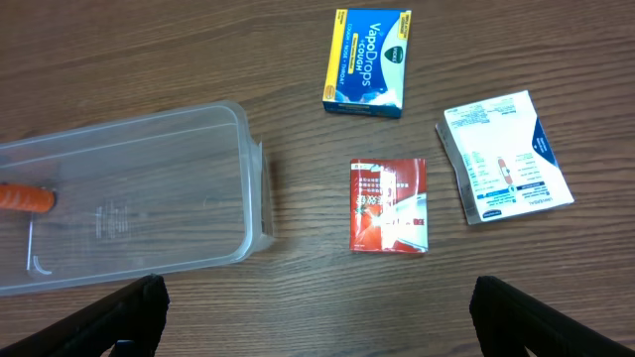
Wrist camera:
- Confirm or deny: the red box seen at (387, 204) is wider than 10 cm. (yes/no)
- No.
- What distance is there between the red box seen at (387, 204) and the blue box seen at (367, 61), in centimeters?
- Roughly 14.9 cm.
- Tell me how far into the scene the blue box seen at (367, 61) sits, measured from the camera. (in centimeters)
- Roughly 33.1 cm.
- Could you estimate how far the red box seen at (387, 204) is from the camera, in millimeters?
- Roughly 297 mm.
